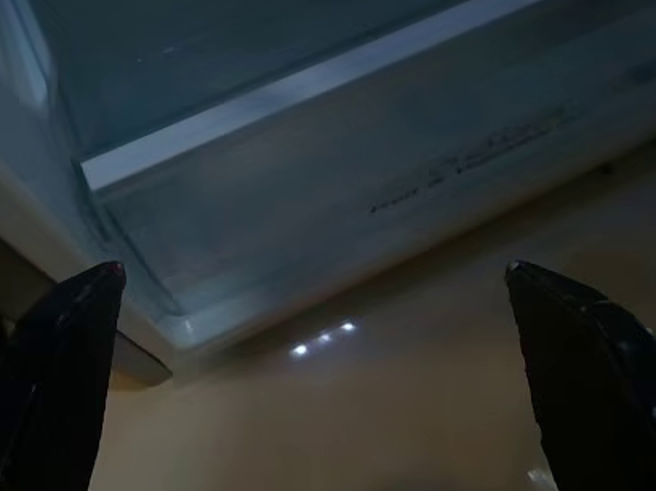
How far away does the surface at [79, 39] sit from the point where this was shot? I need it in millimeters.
Looks like 267 millimeters.
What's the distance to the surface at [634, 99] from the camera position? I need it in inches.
It's about 17 inches away.
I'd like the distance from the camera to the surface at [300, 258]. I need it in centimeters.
That's 43 centimeters.
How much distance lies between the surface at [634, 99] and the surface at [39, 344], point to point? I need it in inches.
My estimate is 18 inches.
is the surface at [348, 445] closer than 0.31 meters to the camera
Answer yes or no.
No.
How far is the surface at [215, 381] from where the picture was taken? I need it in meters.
I'd say 0.49 meters.
